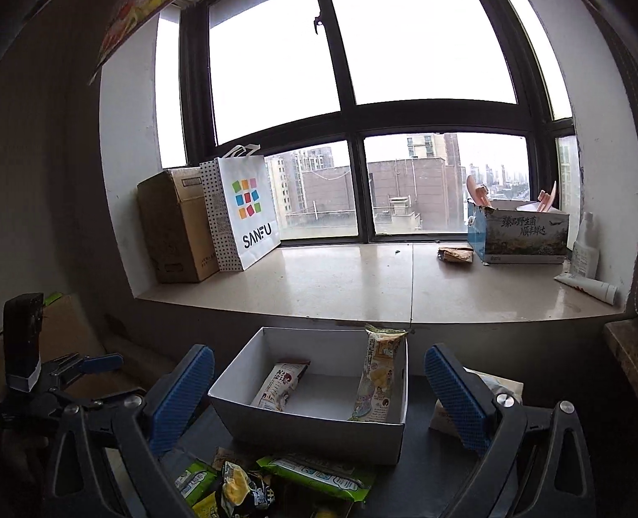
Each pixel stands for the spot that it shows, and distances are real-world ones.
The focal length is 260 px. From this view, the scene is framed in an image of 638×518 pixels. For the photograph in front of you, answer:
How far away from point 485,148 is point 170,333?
128.9 cm

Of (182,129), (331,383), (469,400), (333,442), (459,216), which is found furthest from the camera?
(182,129)

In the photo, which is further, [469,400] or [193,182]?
[193,182]

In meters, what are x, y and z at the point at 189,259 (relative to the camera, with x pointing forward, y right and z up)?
(0.779, -0.434, 0.002)

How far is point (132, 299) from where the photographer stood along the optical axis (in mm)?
764

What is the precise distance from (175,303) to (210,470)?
1.666ft

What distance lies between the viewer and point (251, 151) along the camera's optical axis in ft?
2.87

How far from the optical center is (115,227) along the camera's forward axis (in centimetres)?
68.6

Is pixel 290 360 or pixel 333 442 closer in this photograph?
pixel 333 442

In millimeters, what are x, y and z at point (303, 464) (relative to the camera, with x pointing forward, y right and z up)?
(264, -21, -279)

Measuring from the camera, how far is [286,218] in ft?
3.64

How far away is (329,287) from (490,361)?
41.1 centimetres

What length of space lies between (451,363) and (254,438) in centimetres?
38.5

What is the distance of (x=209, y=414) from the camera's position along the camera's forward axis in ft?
1.35

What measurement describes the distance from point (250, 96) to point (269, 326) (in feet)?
3.32

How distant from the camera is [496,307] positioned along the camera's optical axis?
0.41 meters

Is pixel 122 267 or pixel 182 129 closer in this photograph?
pixel 122 267

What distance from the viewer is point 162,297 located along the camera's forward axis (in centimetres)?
71.4

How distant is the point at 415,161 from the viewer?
33.56 inches

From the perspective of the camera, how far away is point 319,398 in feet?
1.42

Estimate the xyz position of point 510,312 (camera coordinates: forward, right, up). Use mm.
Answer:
(384, 368, -97)

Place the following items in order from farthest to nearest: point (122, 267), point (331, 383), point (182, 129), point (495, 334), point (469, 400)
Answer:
point (182, 129) > point (122, 267) > point (331, 383) > point (495, 334) > point (469, 400)

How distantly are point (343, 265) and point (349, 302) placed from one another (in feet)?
0.81
